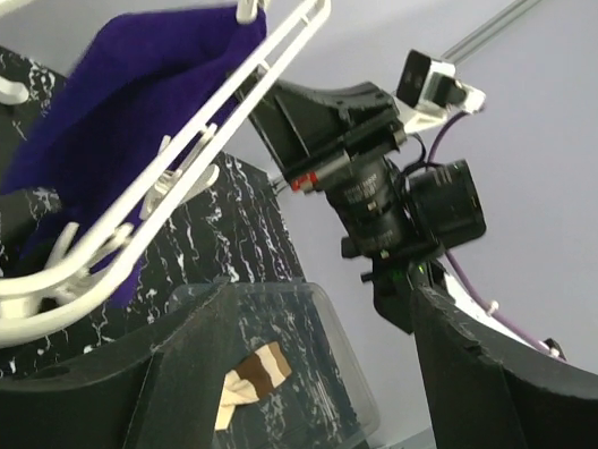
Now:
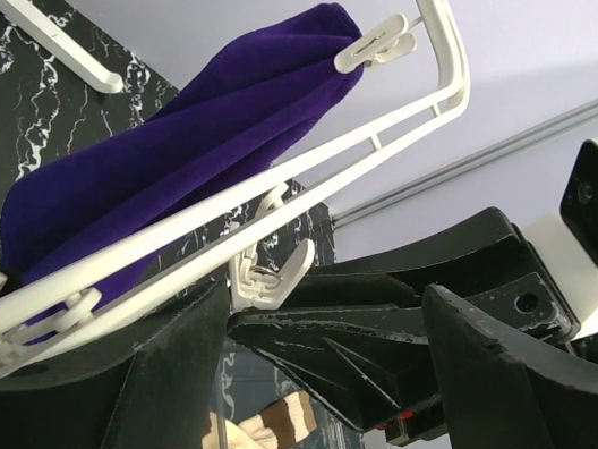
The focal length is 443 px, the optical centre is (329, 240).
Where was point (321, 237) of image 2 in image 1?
[264, 203]
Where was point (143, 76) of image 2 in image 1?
[47, 80]
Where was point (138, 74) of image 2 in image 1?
[42, 79]
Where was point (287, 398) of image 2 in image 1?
[258, 351]
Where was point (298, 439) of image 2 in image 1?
[275, 384]
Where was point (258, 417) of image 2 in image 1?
[234, 372]
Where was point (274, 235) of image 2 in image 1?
[216, 207]
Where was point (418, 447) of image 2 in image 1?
[390, 370]
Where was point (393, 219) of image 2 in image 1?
hidden
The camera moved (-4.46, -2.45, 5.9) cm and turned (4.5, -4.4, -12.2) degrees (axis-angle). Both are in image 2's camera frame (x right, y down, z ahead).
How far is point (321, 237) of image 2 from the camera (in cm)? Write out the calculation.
Same point in image 1: (264, 203)
Lens distortion: small
Without the rotation = (264, 203) rotated by (-4.5, 4.4, 12.2) degrees = (304, 229)
Parallax in x = 304 - 321 = -17 px
Pixels from centre = 304 - 329 = -25 px
Depth = (focal length * move right - pixels from centre * move ahead) / parallax = (443 * (-4.46) - (-25) * 5.9) / (-17) = (-1975.78 - (-147.5)) / (-17) = -1828.28 / (-17) = 107.5 cm
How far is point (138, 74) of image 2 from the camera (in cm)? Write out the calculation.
Same point in image 1: (42, 79)
Lens distortion: small
Without the rotation = (42, 79) rotated by (-4.5, 4.4, 12.2) degrees = (129, 74)
Parallax in x = 129 - 138 = -9 px, too small to triangulate
Estimated depth ~ 71.3 cm
